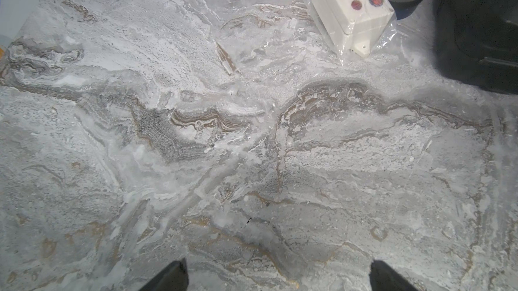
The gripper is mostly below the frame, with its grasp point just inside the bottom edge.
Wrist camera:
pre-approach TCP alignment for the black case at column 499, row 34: right by 18.6 cm, then up by 10.2 cm
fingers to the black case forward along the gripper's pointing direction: 13.1 cm
